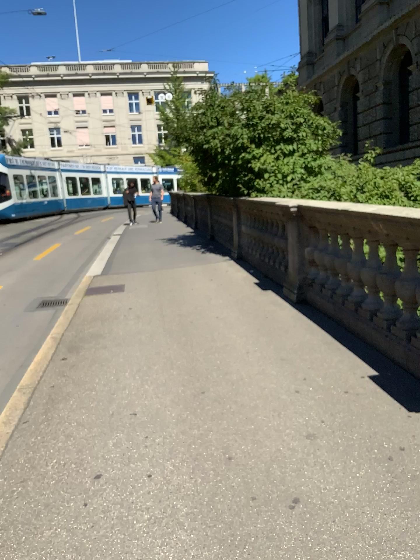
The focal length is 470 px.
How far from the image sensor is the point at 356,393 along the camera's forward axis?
114 inches

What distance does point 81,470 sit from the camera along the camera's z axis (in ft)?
7.77

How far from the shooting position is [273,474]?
2203mm

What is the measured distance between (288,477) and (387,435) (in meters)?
0.62

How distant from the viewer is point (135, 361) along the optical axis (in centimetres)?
372

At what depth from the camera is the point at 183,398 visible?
306 centimetres

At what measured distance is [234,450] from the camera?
2.43 meters

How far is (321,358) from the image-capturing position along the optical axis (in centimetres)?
346

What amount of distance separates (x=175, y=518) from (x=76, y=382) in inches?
64.7

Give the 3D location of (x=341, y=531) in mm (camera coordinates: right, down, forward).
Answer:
(504, 979, 1827)

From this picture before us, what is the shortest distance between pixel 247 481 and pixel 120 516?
0.58m

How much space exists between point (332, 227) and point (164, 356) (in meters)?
1.80

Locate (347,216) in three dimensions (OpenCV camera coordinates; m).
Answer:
(1.09, -0.49, 3.77)

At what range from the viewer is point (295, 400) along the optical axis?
2893mm

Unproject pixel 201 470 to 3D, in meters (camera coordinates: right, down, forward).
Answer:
(-0.05, 0.93, 2.29)

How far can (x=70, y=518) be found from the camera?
2.03 metres

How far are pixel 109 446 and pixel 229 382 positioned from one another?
3.16ft

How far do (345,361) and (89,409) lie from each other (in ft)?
5.90
